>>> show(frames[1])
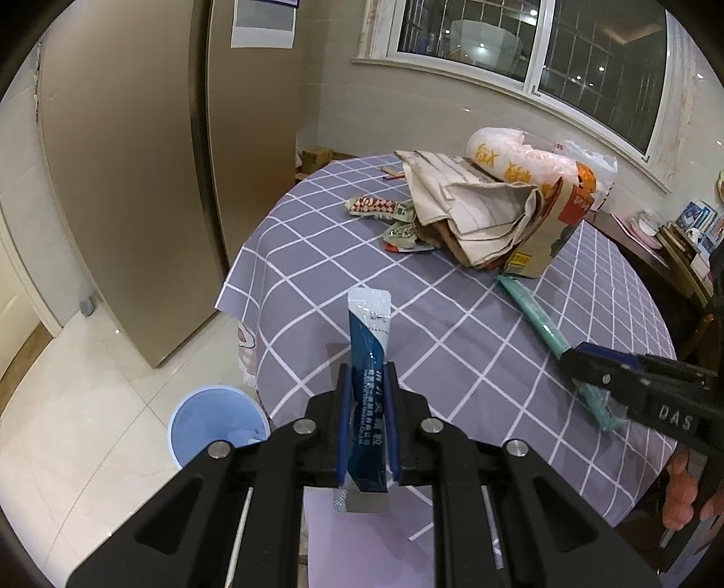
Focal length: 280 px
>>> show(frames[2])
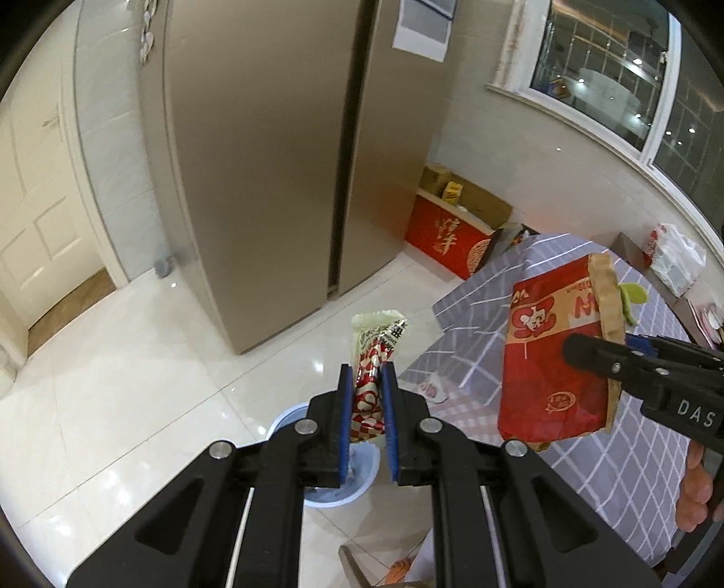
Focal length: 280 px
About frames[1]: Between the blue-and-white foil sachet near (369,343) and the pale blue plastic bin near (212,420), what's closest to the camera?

the blue-and-white foil sachet

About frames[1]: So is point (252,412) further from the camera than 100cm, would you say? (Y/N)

N

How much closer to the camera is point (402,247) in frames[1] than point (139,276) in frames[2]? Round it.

82cm

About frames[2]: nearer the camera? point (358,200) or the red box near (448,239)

point (358,200)

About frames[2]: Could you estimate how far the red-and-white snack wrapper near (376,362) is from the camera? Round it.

~12cm

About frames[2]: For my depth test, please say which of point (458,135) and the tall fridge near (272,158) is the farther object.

point (458,135)

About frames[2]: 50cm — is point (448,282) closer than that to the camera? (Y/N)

N

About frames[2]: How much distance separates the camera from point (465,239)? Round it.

~121cm

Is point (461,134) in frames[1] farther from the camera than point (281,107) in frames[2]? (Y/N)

Y

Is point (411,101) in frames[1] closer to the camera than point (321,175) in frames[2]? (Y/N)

N

